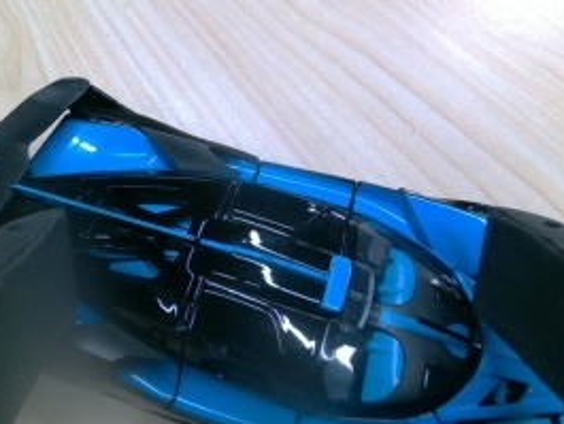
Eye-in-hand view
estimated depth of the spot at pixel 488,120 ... 0.157 m.
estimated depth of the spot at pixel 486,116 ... 0.158 m.
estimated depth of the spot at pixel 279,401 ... 0.088 m.
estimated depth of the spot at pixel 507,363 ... 0.087 m.
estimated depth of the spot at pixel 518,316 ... 0.079 m.
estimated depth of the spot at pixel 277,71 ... 0.164 m.
